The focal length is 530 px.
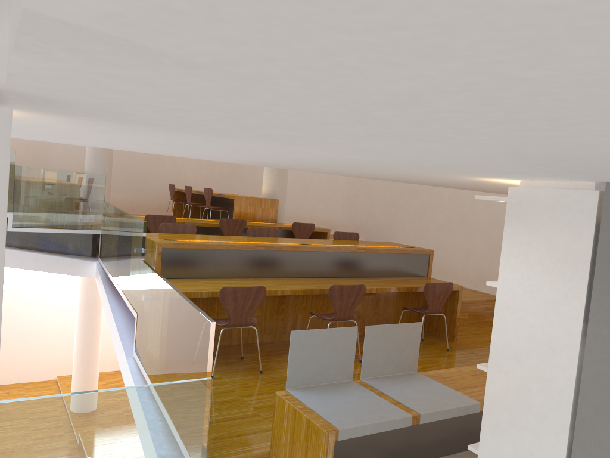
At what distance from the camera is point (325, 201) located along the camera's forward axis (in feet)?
34.8

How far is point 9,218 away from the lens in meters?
6.52

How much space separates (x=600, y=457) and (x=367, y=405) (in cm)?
132

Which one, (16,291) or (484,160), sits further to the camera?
(16,291)

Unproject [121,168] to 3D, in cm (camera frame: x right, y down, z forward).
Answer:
(-374, -123, 1074)

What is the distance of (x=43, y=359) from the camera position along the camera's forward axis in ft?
34.0

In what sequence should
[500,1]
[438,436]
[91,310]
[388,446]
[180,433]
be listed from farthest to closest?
1. [91,310]
2. [438,436]
3. [388,446]
4. [180,433]
5. [500,1]

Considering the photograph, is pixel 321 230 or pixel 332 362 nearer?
pixel 332 362

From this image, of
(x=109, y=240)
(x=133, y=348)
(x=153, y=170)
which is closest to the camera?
(x=133, y=348)

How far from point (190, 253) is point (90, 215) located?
3142mm

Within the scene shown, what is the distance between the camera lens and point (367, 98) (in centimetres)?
64

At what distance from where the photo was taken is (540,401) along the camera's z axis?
1.84m

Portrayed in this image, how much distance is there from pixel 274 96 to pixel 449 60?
293 mm

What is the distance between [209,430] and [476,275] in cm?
514

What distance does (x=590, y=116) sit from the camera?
627 millimetres

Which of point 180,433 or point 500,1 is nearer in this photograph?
point 500,1

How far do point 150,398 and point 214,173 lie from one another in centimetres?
965

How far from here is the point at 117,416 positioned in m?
2.36

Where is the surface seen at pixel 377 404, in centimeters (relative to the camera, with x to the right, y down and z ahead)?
(39, 94, 283)

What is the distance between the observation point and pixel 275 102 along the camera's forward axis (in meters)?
0.73

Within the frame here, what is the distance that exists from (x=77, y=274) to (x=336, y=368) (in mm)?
5079

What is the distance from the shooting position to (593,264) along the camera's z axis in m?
1.71

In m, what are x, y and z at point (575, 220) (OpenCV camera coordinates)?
(0.90, -0.03, 1.75)
